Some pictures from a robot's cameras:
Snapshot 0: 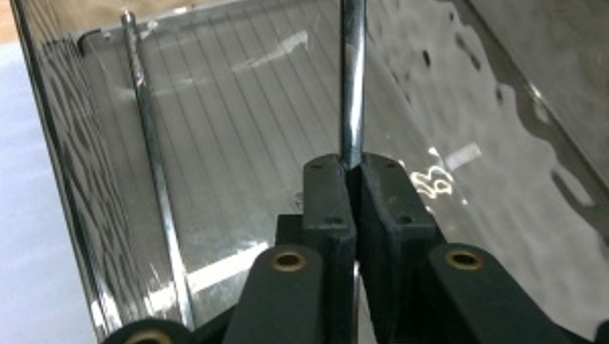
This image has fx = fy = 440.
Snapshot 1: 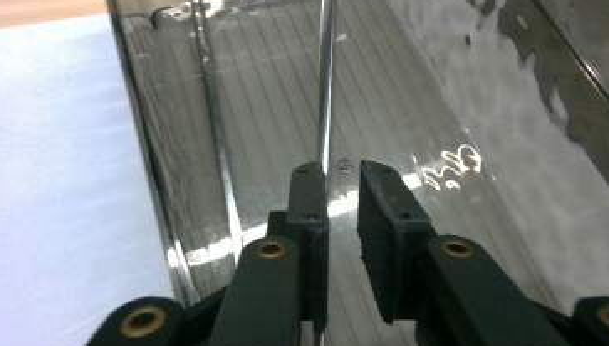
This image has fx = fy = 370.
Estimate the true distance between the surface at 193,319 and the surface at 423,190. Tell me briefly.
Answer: Best guess: 14.6cm.
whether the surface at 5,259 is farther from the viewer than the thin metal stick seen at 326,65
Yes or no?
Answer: no
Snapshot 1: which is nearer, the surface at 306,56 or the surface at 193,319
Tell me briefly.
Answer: The surface at 193,319 is nearer the lens.
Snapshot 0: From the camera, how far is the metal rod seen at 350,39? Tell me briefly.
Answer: Its depth is about 8.9cm.
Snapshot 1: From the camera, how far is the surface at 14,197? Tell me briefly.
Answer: Its depth is about 17.0cm.
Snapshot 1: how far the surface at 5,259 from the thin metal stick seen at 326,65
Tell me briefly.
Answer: They're about 18.0cm apart.
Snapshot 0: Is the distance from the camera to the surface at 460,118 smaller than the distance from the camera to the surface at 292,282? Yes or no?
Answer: no
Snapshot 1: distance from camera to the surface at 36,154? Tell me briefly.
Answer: Maybe 17.9cm.
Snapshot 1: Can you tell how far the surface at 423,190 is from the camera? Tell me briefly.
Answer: The depth is 18.6cm.
